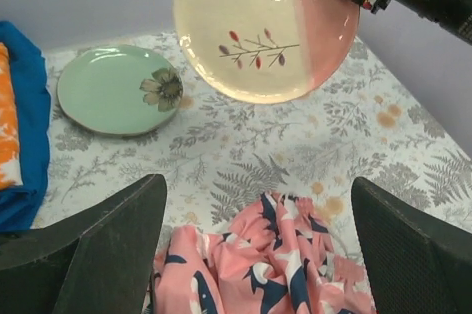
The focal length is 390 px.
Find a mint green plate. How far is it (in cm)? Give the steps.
Location: (117, 89)
Edges: (57, 90), (182, 90)
Size in pixels = 182 - 57 = 125 px
Real size ≈ 19.7 cm
Distance = focal length × real size / size in pixels = 390 × 19.7 / 125 = 61.5 cm
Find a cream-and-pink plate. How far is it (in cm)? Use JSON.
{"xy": [265, 34], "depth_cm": 46.3}
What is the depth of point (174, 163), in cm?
61.2
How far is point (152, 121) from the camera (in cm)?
63.3
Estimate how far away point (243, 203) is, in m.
0.60
